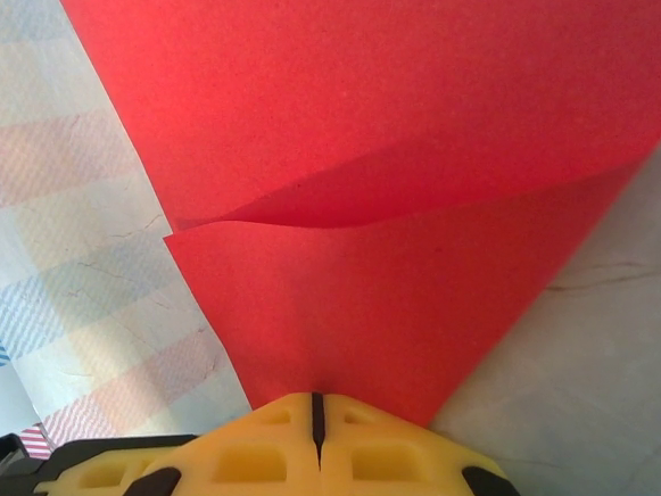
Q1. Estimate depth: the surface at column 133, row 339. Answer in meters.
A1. Around 0.162 meters.

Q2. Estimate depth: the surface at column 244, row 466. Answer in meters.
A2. Around 0.071 meters.

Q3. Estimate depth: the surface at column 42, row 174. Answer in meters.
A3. Around 0.161 meters.

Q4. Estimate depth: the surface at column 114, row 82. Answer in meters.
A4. Around 0.098 meters.

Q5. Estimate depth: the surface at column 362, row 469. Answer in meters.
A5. Around 0.071 meters.

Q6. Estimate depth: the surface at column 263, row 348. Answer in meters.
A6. Around 0.099 meters.

